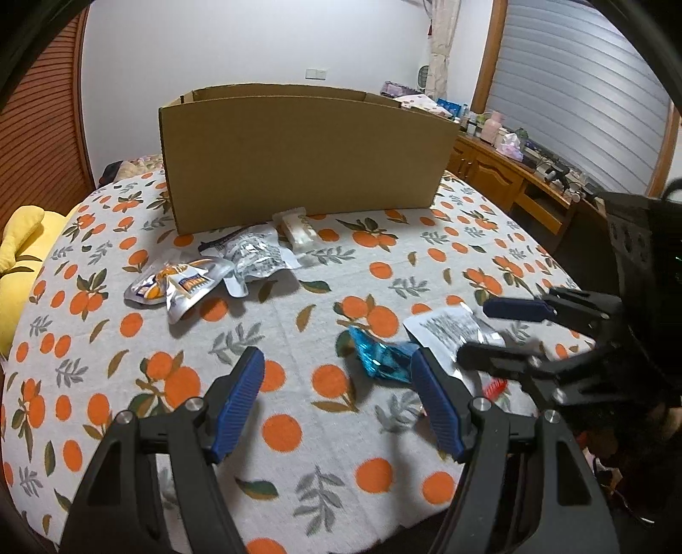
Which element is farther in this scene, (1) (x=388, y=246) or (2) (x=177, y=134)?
(1) (x=388, y=246)

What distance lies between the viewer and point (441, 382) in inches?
3.40

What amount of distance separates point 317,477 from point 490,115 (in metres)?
2.08

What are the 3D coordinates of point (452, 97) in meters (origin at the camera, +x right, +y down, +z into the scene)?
(0.934, -1.519, 1.599)

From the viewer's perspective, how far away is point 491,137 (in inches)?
51.74

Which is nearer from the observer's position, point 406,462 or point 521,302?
point 406,462

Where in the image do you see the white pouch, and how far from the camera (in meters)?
(452, 330), 0.159 meters

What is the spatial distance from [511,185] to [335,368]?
1429mm

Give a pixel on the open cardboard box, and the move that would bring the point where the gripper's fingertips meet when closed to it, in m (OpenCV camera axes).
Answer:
(303, 158), offset (-0.031, -0.144, 0.079)

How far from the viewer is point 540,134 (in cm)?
113.0

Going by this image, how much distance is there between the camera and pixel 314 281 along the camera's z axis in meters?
0.20

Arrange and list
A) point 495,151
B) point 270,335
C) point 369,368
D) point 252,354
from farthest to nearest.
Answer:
point 495,151 → point 270,335 → point 369,368 → point 252,354

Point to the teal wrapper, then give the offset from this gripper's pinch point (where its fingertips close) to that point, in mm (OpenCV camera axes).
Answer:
(380, 356), offset (23, 6, 11)

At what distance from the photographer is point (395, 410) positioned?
13.5 cm

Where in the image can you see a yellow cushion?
(25, 249)

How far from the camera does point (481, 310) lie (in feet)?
0.67

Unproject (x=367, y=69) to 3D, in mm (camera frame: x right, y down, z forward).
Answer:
(245, -1830, 1678)

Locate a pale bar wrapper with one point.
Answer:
(299, 228)

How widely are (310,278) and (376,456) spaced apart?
0.13 m

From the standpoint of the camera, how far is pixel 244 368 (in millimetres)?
96

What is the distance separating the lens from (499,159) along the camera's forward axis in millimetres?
1112

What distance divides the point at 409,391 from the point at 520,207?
1.46 m

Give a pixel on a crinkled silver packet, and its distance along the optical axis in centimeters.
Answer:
(252, 256), 18.2 centimeters
